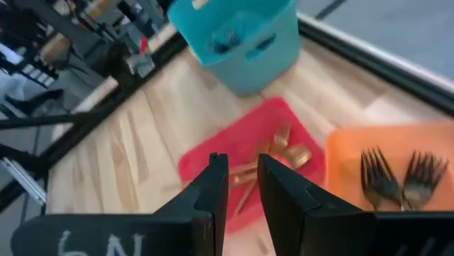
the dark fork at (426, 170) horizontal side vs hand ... Right.
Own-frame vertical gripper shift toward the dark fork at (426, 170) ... Down.
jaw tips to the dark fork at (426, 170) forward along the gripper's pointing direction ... 4.8 in.
